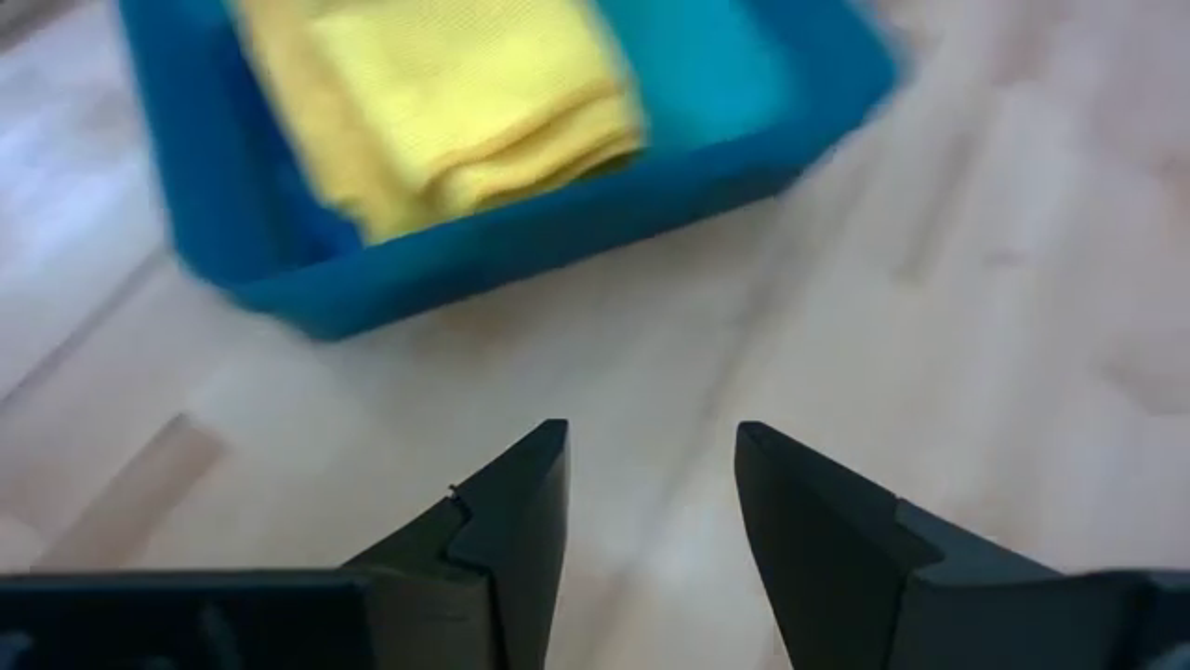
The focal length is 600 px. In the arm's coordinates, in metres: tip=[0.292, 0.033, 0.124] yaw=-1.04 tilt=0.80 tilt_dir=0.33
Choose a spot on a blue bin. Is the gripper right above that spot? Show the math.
Blue bin: at (300, 272)
Going straight down, the gripper lands at: (567, 531)
Gap right in the image ~ -0.085 m
Gap up in the image ~ 0.059 m
Image right, in the arm's axes = (cos(yaw), sin(yaw)) = (cos(-1.04), sin(-1.04)) = (0.506, -0.862)
Image up, in the arm's axes = (-sin(yaw), cos(yaw)) = (0.862, 0.506)
Move = gap right * image right + gap up * image up = -0.085 * (0.506, -0.862) + 0.059 * (0.862, 0.506) = (0.008, 0.103) m
Target = tip + move = (0.292, 0.033) + (0.008, 0.103) = (0.300, 0.136) m
Distance to move = sqrt(0.008**2 + 0.103**2) = 0.103 m
Lined up (within 0.02 m)? 0.103 >= 0.02, so no
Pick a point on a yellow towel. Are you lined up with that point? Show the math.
Yellow towel: at (489, 92)
Going straight down, the gripper lands at: (567, 531)
Gap right in the image ~ -0.038 m
Gap up in the image ~ 0.120 m
Image right, in the arm's axes = (cos(yaw), sin(yaw)) = (cos(-1.04), sin(-1.04)) = (0.506, -0.862)
Image up, in the arm's axes = (-sin(yaw), cos(yaw)) = (0.862, 0.506)
Move = gap right * image right + gap up * image up = -0.038 * (0.506, -0.862) + 0.120 * (0.862, 0.506) = (0.084, 0.093) m
Target = tip + move = (0.292, 0.033) + (0.084, 0.093) = (0.376, 0.126) m
Distance to move = sqrt(0.084**2 + 0.093**2) = 0.125 m
Lined up (within 0.02 m)? 0.125 >= 0.02, so no
